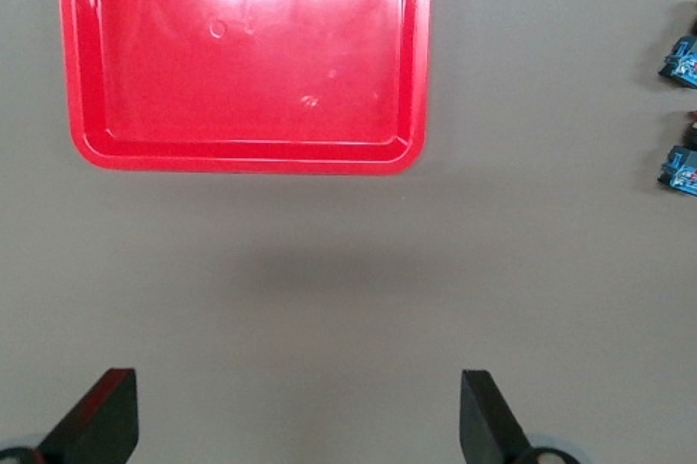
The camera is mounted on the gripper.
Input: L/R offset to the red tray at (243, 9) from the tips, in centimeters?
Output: Left: 7.6 centimeters
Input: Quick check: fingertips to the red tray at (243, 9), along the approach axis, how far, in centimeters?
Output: About 36.5 centimeters
